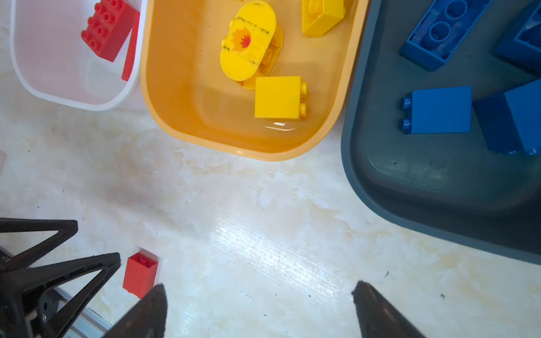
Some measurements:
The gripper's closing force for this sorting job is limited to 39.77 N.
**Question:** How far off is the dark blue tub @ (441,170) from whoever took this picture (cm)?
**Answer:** 19.5 centimeters

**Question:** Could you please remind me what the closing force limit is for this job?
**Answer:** The closing force limit is 39.77 N.

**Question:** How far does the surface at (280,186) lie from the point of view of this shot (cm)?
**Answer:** 23.0 centimeters

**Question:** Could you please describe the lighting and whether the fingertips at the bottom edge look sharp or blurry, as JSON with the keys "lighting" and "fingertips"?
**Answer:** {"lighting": "bright", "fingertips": "blurry"}

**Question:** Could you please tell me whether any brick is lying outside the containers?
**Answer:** Yes, there is one.

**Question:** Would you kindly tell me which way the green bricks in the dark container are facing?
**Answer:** The bricks in the dark container are actually blue, not green.

